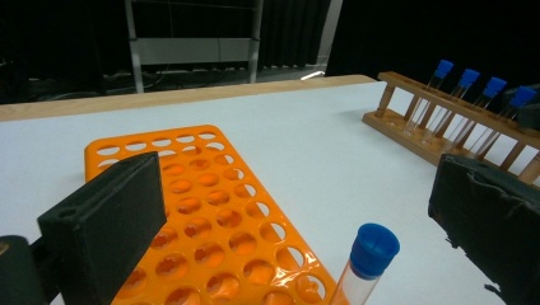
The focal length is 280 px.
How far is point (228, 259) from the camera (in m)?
0.168
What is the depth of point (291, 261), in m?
0.176
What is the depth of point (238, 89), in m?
0.565
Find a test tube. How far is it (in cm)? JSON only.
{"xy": [445, 66], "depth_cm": 36.3}
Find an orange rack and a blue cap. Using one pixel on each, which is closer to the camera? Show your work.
Orange rack: at (229, 256), depth ≈ 17.0 cm
Blue cap: at (376, 245), depth ≈ 10.6 cm
Comparison: 10.6 < 17.0
Closer to the camera: blue cap
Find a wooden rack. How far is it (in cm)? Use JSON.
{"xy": [385, 120], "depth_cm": 45.4}
